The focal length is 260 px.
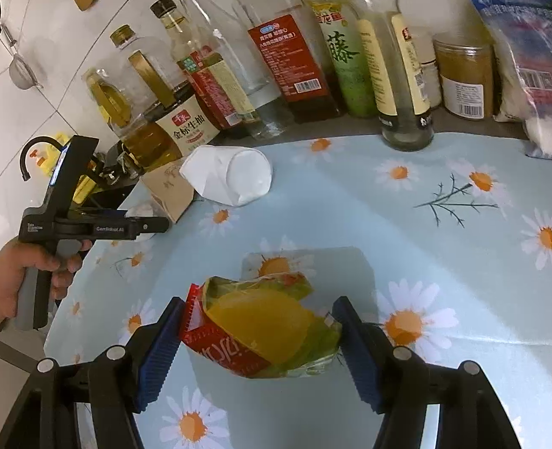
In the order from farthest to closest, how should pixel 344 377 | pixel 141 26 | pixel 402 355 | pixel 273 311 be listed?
pixel 141 26 → pixel 344 377 → pixel 273 311 → pixel 402 355

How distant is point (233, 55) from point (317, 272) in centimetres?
24.8

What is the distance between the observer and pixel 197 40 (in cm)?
26.3

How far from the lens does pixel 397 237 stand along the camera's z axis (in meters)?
0.169

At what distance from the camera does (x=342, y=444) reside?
0.100 m

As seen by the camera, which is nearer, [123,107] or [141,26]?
[141,26]

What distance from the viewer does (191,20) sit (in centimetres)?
25.2

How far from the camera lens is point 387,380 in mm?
65

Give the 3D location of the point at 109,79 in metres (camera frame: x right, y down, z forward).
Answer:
(-0.270, -0.249, 0.319)

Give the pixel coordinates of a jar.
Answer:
(465, 77)

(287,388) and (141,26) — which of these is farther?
(141,26)

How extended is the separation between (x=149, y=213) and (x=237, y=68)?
0.209 metres

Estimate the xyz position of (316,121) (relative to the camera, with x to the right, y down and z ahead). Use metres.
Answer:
(0.053, -0.132, 0.313)

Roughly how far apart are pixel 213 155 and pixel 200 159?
0.016m

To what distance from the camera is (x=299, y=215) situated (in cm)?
22.2

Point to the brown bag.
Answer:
(171, 189)

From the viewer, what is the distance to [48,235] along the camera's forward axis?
0.544ft

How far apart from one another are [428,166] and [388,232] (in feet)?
0.257

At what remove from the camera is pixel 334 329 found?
0.097 metres
